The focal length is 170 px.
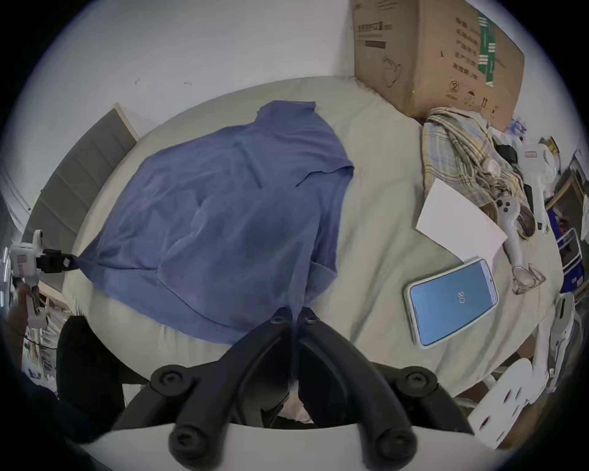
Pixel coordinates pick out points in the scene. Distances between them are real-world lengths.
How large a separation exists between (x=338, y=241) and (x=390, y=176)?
14.6cm

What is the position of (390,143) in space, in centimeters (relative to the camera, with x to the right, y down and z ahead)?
(19.0, -18.4, 28.0)

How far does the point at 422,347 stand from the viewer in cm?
12.3

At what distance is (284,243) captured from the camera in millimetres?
209

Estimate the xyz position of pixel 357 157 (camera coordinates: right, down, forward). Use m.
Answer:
(0.106, -0.133, 0.265)

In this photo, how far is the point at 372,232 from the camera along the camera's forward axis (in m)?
0.20

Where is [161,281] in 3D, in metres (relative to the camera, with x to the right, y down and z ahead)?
(-0.182, 0.063, 0.187)

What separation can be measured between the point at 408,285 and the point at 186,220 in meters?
0.32

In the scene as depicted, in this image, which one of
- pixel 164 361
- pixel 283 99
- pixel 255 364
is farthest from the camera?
pixel 283 99

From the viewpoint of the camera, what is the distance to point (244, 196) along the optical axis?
24.4 cm

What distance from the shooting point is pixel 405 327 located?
0.459 feet

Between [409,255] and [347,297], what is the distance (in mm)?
90

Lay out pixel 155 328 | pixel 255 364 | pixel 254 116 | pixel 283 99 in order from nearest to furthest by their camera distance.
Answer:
pixel 255 364 < pixel 155 328 < pixel 254 116 < pixel 283 99

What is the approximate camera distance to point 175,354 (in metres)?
0.15

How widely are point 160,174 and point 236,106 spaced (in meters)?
0.39

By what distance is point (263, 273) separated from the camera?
0.613 feet

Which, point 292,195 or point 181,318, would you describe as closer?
point 181,318

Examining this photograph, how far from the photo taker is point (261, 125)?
0.35 meters

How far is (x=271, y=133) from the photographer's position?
337 mm

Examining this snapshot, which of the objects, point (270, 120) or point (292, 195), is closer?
point (292, 195)

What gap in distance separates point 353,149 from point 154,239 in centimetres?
38.1

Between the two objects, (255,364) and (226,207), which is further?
(226,207)

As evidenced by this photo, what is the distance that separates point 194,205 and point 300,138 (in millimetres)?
235
